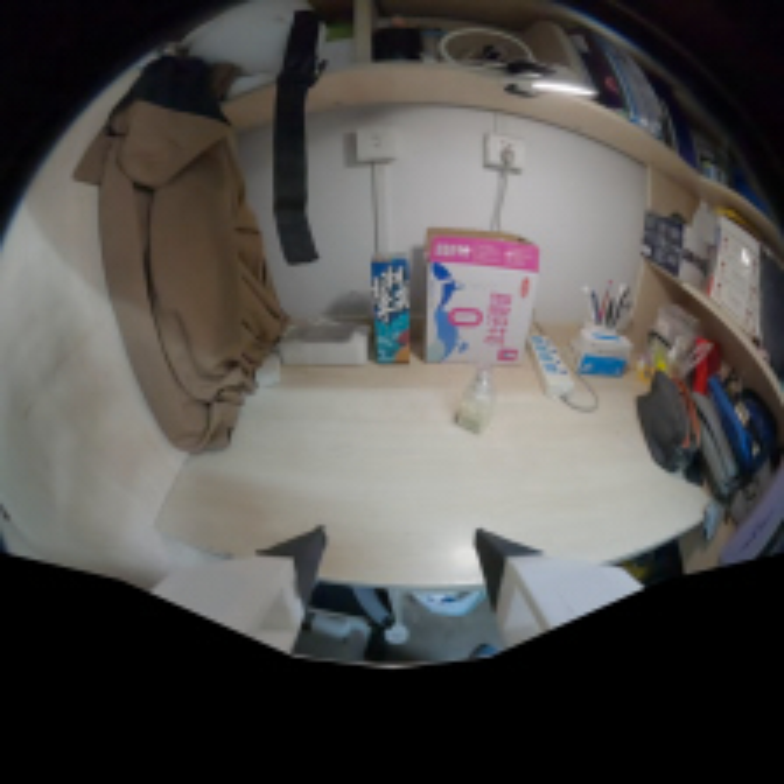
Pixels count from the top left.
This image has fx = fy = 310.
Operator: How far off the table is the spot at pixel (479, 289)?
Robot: About 7.0 in.
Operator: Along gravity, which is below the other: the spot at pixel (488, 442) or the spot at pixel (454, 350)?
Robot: The spot at pixel (488, 442).
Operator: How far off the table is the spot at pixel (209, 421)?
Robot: About 1.8 in.
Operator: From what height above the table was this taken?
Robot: About 14.6 in.
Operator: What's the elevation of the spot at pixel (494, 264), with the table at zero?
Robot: About 9.1 in.
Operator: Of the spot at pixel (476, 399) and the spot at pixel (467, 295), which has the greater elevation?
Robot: The spot at pixel (467, 295).
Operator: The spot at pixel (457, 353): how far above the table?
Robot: About 1.1 in.
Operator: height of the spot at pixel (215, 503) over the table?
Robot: About 0.0 in.
